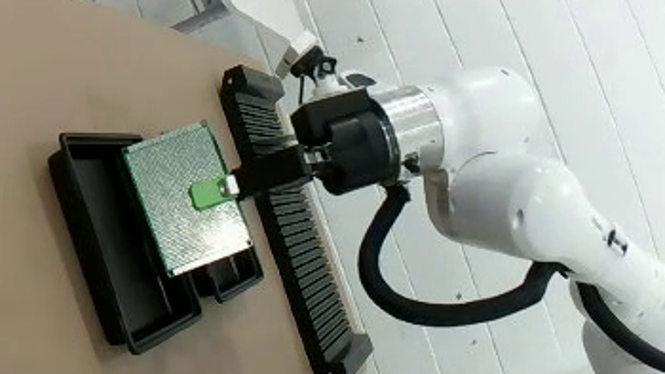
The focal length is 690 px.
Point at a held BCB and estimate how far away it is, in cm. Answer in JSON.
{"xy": [179, 204], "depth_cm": 58.4}
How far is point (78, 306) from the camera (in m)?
0.535
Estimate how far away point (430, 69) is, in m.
2.067
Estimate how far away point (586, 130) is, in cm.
189.3
